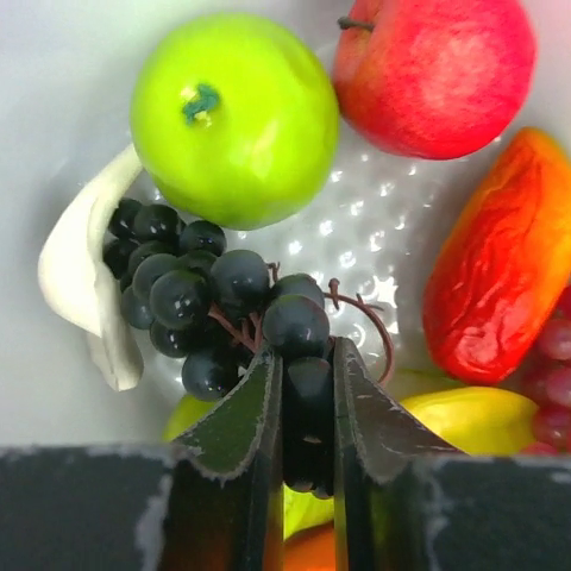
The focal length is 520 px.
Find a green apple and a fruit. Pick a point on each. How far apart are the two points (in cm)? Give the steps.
Green apple: pixel (233, 106), depth ≈ 16.6 cm
Fruit: pixel (507, 261), depth ≈ 20.9 cm
Offset in the image plane ≈ 11.5 cm
Depth offset = 20.9 − 16.6 = 4.3 cm
Straight-line distance = √(offset in the image plane² + depth offset²) = √(11.5² + 4.3²) = 12.3 cm
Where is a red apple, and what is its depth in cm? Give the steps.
Position in the image: (437, 56)
Opposite edges: (333, 79), (531, 79)
Size in pixels = 531 − 333 = 198 px
True size ≈ 7.2 cm
Distance from the camera = focal length × true size ÷ size in pixels = 520 × 7.2 ÷ 198 = 18.9 cm
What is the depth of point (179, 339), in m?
0.166
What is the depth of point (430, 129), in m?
0.192
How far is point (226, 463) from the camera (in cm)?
6.8
